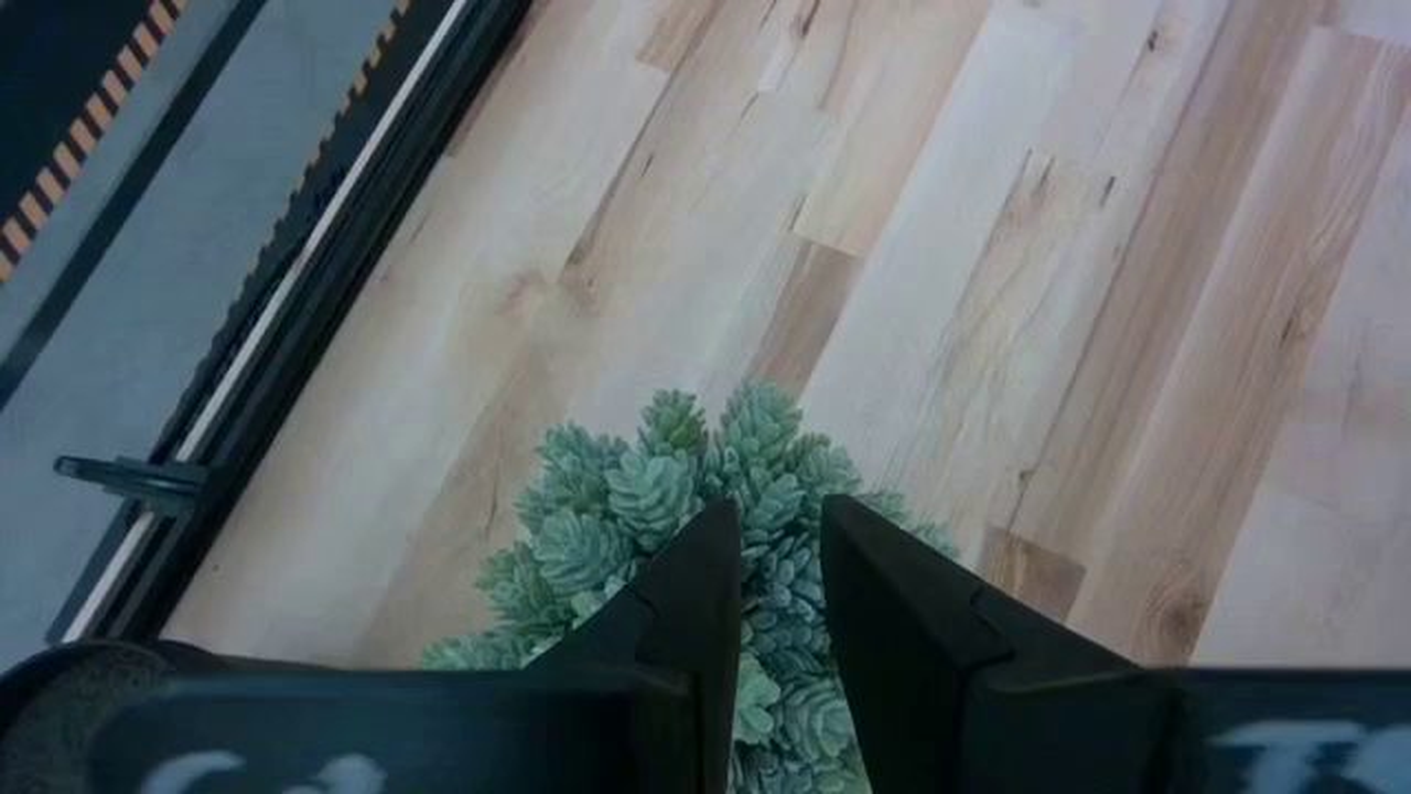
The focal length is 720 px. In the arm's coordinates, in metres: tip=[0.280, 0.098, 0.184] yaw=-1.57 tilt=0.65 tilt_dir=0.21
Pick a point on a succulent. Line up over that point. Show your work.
Succulent: at (660, 497)
Spot straight below the gripper: (799, 563)
Gap right in the picture ≈ -0.034 m
Gap up in the picture ≈ 0.016 m
Picture right, in the arm's axes = (cos(yaw), sin(yaw)) = (cos(-1.57), sin(-1.57)) = (0.001, -1.000)
Picture up, in the arm's axes = (-sin(yaw), cos(yaw)) = (1.000, 0.001)
Move = gap right × picture right + gap up × picture up = -0.034 × (0.001, -1.000) + 0.016 × (1.000, 0.001) = (0.016, 0.034) m
New position = tip + move = (0.280, 0.098) + (0.016, 0.034) = (0.296, 0.132) m
Length of the move = √(0.016² + 0.034²) = 0.038 m
Lined up before moving (within 0.02 m)? 0.038 ≥ 0.02, so no
